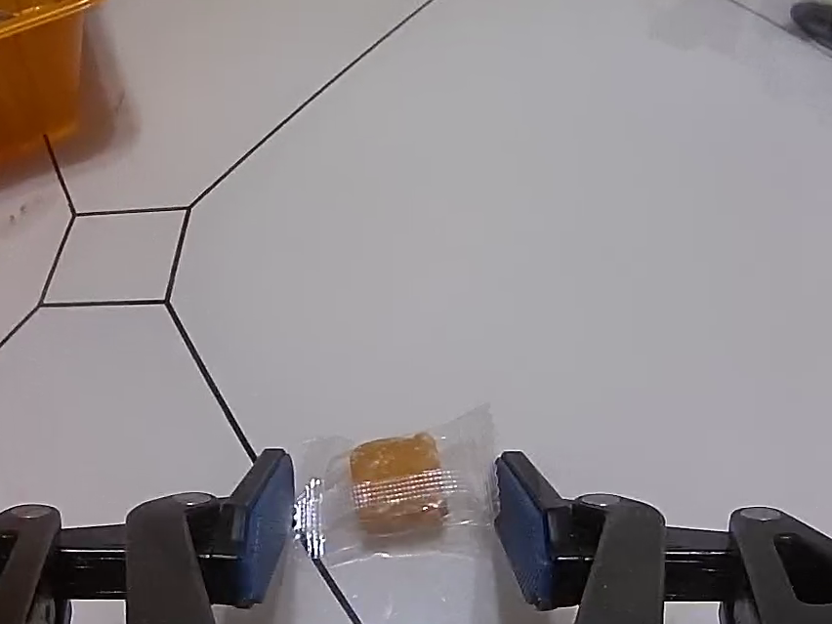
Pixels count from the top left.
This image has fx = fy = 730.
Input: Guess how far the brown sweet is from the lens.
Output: 164 millimetres
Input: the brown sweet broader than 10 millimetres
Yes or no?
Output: yes
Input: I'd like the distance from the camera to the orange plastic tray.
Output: 250 millimetres
